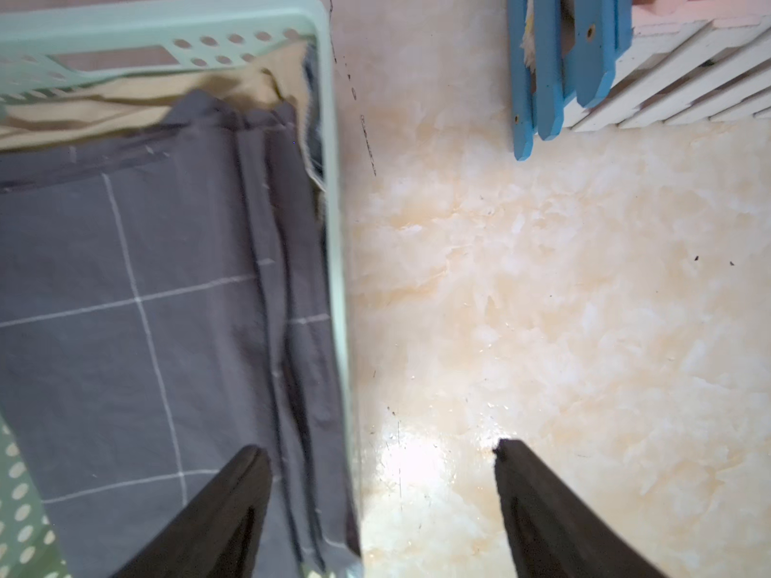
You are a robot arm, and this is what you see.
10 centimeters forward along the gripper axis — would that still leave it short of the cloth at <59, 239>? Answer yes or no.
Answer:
no
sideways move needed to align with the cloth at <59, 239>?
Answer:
I need to move sideways to line up with the cloth at <59, 239>, and the move is 15.3 centimeters to the left.
